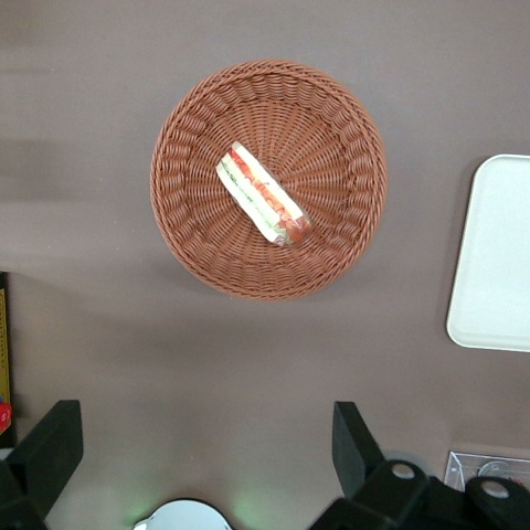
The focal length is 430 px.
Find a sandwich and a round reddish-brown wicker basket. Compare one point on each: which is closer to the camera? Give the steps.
Sandwich: at (263, 211), depth: about 48.5 cm
Round reddish-brown wicker basket: at (207, 131), depth: about 56.3 cm
Compare the depths: 48.5 < 56.3
Closer to the camera: sandwich
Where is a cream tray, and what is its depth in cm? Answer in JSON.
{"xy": [526, 255], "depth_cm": 57.5}
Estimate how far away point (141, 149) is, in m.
0.584
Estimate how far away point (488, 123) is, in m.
0.541
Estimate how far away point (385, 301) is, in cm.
60.8
